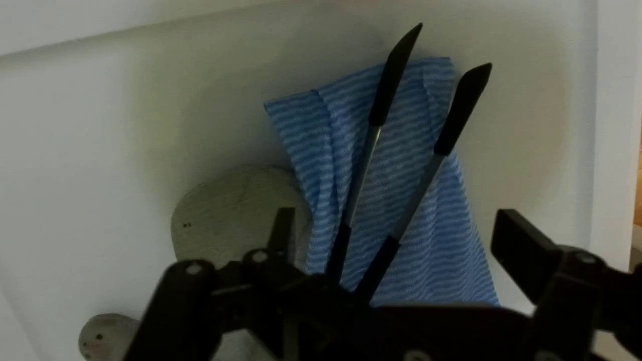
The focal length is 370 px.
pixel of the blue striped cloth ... (391, 181)
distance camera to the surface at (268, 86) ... 26 centimeters
